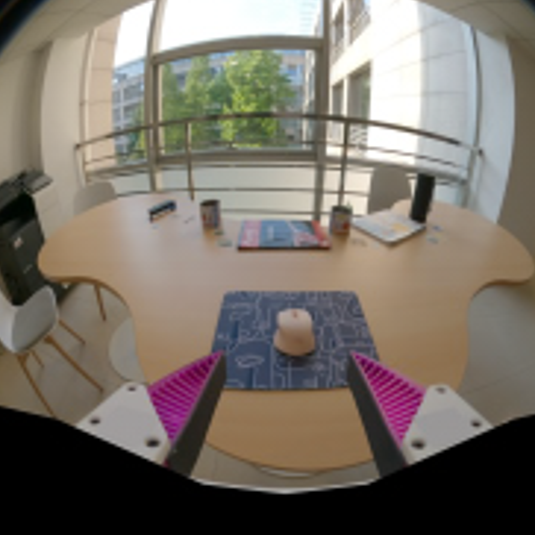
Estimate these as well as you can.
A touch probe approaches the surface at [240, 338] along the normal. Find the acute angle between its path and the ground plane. 89°
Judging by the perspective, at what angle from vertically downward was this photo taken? 56°
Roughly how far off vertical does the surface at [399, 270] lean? 90°
